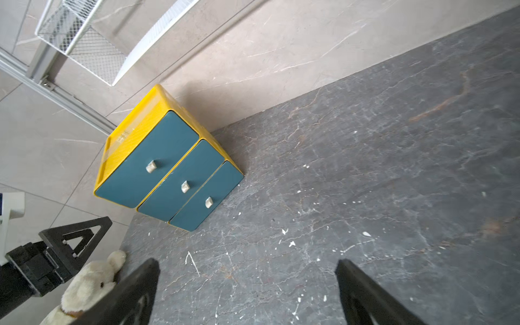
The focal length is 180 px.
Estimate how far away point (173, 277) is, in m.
0.410
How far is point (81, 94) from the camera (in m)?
0.604
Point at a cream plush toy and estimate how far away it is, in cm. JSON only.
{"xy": [93, 282], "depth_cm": 44.5}
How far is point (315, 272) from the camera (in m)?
0.271
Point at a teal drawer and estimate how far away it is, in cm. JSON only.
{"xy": [203, 160], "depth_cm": 36.2}
